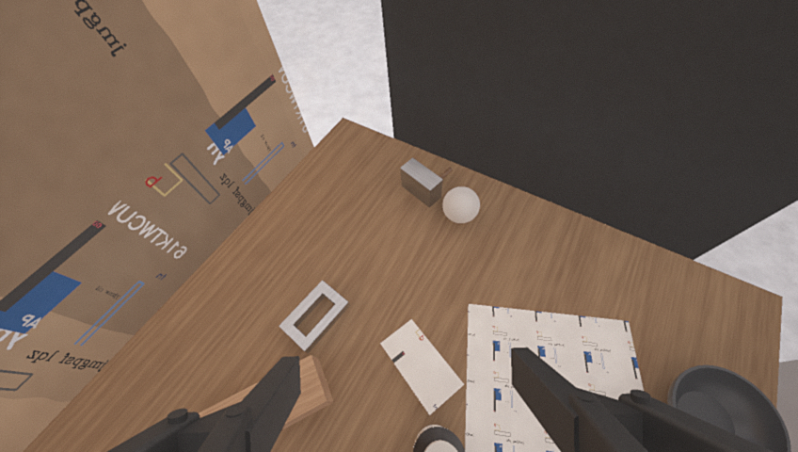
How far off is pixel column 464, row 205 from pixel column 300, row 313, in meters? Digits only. 0.277
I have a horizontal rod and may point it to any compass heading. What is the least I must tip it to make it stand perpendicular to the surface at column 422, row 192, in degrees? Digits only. 0
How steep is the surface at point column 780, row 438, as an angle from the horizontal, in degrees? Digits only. 79
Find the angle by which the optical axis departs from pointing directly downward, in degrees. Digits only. 30
